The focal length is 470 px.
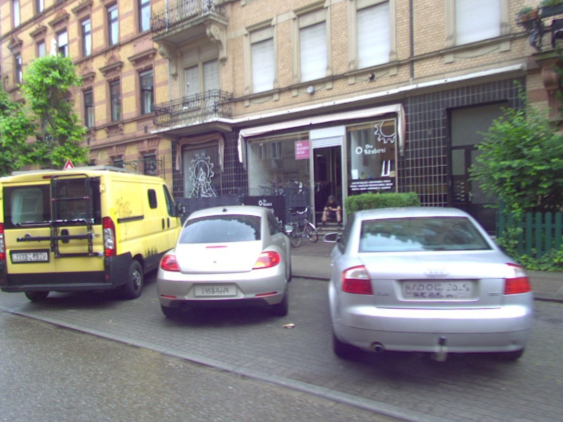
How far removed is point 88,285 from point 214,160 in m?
14.8

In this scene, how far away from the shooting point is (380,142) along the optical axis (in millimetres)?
17004

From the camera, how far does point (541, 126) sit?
9.83m

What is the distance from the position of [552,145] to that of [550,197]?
1.08 metres

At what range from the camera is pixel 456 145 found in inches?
530

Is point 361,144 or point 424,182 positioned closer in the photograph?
point 424,182

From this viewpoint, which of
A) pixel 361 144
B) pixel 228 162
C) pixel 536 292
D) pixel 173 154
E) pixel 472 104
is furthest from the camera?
pixel 173 154

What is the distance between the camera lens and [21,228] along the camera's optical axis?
6935 millimetres

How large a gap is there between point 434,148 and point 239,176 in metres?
7.10

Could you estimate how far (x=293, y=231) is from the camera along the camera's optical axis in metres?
8.36

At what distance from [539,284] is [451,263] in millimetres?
675

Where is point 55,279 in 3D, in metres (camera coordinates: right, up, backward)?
(-3.50, -1.03, -6.96)

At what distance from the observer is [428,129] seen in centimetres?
1361

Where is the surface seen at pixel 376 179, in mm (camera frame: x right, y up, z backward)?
(3215, 1059, -16715)

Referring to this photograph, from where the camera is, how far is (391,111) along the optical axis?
14.1 m

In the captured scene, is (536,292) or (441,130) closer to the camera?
(536,292)

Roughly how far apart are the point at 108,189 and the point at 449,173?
960cm

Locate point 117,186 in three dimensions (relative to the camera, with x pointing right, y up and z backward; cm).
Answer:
(-264, 39, -734)

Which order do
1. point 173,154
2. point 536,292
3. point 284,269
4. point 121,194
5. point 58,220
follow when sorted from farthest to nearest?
point 173,154 → point 121,194 → point 58,220 → point 284,269 → point 536,292

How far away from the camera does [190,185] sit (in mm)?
19672

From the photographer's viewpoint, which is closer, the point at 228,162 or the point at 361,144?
the point at 361,144

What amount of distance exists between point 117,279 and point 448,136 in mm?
10029

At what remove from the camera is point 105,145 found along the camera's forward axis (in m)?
22.7
